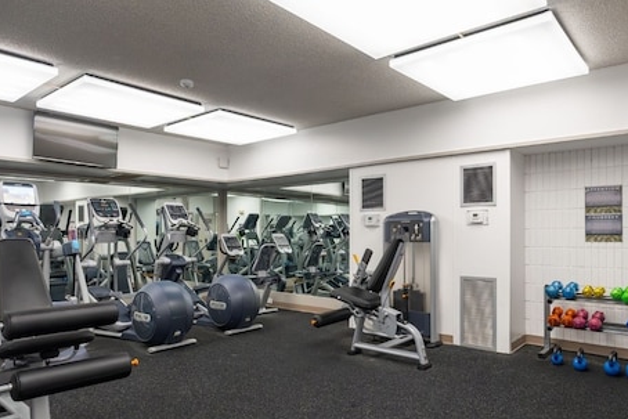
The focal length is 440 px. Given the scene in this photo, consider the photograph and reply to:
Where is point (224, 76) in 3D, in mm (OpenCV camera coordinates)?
(-813, -1222, 4183)

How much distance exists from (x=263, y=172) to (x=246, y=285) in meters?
2.05

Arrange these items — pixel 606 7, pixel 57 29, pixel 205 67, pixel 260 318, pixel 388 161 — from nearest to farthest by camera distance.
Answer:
pixel 606 7 < pixel 57 29 < pixel 205 67 < pixel 388 161 < pixel 260 318

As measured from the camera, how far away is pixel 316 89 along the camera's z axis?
14.8ft

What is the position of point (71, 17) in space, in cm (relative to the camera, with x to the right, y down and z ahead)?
(-162, -129, 313)

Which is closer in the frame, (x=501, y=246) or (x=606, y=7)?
(x=606, y=7)

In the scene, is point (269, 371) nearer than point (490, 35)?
No

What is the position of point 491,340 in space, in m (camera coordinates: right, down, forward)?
(1.80, 1.33, 4.27)

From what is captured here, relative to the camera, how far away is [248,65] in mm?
3926

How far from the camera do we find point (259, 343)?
4742 millimetres

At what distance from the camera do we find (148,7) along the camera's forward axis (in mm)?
2984

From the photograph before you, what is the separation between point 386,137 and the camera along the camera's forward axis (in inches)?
205

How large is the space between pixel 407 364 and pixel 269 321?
8.14ft

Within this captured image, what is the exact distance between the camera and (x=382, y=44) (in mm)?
3170

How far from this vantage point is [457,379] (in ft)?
11.4

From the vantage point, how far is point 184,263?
5.43m

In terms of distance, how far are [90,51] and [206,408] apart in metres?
2.90

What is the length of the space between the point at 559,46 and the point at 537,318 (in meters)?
2.76

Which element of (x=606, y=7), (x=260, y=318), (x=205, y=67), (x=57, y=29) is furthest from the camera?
(x=260, y=318)

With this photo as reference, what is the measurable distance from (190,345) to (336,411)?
2366 mm

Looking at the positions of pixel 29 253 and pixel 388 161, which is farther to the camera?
pixel 388 161

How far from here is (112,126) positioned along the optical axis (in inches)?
232

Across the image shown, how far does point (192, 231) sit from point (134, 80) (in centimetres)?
197
